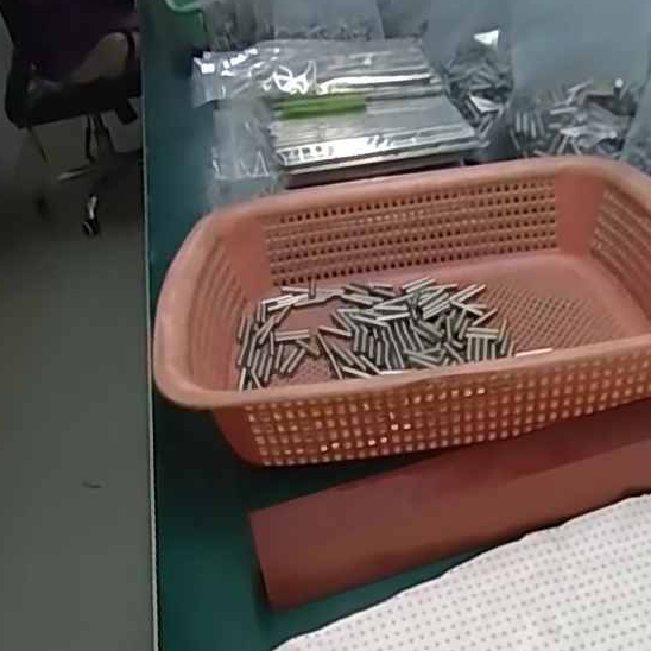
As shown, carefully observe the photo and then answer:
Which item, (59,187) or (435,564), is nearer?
(435,564)

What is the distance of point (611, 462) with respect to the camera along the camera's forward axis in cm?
32.1

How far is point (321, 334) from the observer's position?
465 millimetres

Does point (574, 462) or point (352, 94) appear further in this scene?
point (352, 94)

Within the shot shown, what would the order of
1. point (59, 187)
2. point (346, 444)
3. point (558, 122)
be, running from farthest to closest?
point (59, 187), point (558, 122), point (346, 444)

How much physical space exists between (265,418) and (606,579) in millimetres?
169

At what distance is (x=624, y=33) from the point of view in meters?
0.53

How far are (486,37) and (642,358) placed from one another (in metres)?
0.43

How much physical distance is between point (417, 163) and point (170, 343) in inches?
9.44

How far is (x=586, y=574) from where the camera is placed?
30.8 centimetres

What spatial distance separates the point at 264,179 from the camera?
497 mm

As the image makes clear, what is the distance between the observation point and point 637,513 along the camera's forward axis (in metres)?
0.33

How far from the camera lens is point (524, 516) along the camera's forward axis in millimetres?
328

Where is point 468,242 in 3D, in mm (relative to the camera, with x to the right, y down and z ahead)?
(104, -60, 508)

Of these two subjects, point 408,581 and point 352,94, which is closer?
point 408,581

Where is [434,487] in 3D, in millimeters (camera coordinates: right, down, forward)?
(49, 72, 314)

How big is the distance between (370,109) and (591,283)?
0.701 feet

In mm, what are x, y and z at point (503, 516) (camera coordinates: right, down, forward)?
(82, 88, 326)

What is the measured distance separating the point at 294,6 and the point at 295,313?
0.45 metres

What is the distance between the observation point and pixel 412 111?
0.54 meters

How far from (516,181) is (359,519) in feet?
0.91

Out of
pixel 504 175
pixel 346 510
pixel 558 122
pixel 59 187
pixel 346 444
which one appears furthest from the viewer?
pixel 59 187

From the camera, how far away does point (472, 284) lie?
0.49 meters
